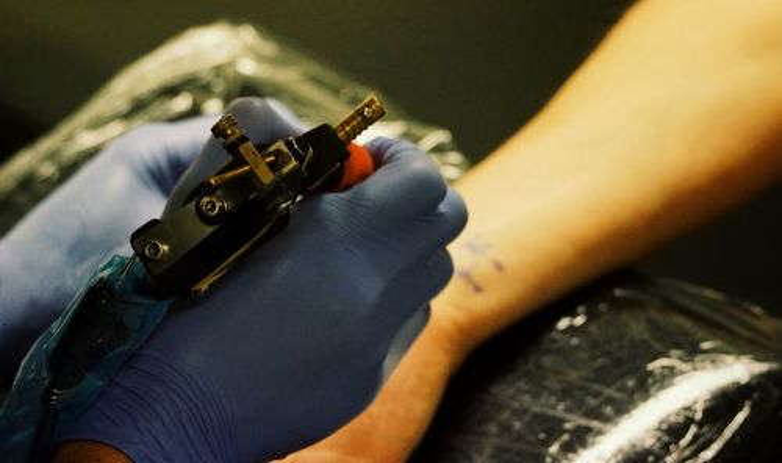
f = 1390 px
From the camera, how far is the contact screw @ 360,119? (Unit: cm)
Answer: 39.3 centimetres.
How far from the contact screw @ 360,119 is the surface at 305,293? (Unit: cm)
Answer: Close to 5.4 centimetres.
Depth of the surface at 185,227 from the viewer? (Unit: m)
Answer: 0.375 metres, roughly.
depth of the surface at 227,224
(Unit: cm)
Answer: It's 37.6 centimetres away.
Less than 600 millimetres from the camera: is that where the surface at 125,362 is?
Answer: Yes
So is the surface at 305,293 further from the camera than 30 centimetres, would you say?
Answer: Yes
